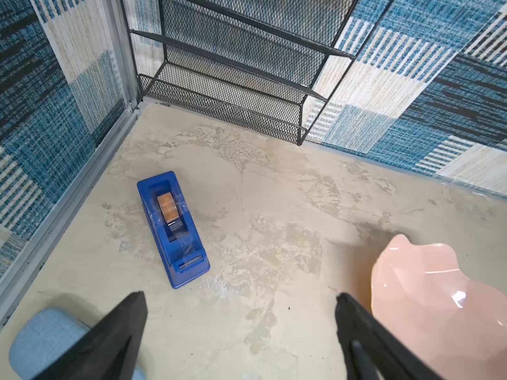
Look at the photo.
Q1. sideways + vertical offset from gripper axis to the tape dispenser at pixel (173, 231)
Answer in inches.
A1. 3.8 inches to the left, 4.3 inches down

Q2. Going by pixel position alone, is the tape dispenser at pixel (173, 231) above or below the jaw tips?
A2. above

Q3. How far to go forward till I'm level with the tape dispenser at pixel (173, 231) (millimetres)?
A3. 191 millimetres

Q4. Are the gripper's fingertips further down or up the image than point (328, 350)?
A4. up

